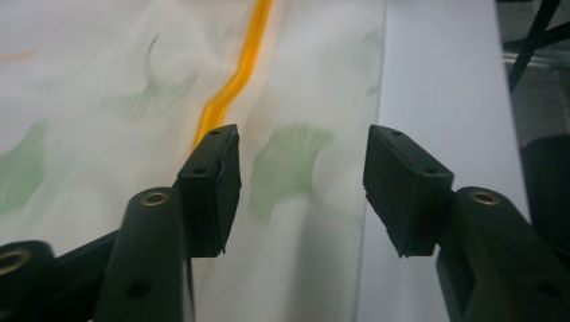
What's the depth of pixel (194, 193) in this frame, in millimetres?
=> 81 mm from the camera.
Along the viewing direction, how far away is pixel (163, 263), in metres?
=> It's about 0.056 m away.
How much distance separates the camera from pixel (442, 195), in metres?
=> About 0.074 m from the camera.
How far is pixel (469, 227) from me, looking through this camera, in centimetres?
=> Pixel (469, 227) sits about 6.4 cm away.
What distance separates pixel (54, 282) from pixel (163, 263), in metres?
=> Just about 0.028 m.
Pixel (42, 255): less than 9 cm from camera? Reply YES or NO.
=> YES.
